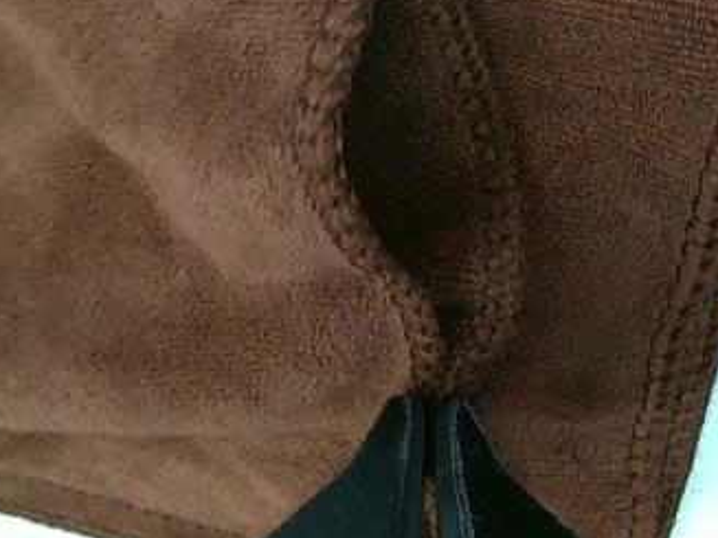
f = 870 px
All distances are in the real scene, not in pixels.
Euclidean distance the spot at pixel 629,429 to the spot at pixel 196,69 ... 9.1 cm.
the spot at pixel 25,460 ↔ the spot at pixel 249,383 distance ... 8.5 cm.
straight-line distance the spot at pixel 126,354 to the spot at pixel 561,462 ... 8.2 cm.
